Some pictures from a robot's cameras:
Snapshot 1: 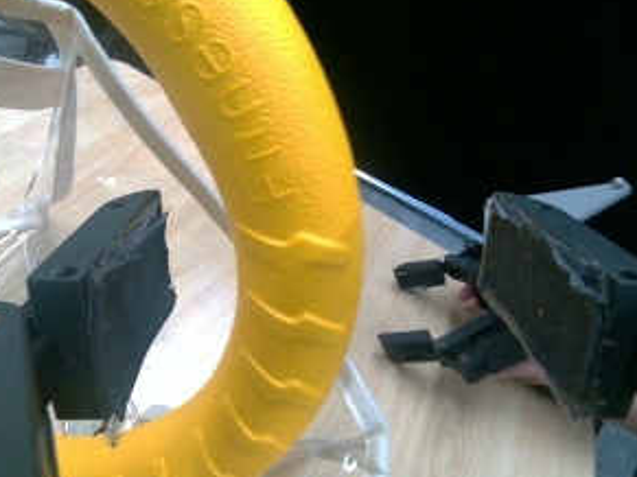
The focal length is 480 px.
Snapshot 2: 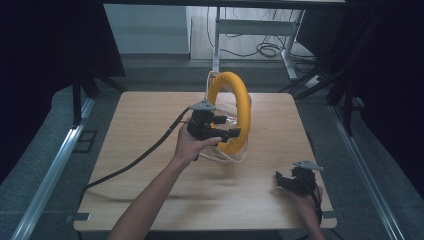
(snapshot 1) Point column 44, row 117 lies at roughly 16.9in from the camera.
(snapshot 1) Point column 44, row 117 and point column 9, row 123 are 1.2in apart.
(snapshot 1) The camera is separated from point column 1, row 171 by 14.6in.
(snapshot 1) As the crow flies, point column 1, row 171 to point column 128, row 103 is 9.6in.
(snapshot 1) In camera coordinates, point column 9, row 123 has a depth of 16.2in.
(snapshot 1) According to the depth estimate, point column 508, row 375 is 14.7in from the camera.
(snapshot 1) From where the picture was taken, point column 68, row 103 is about 9.6in away.
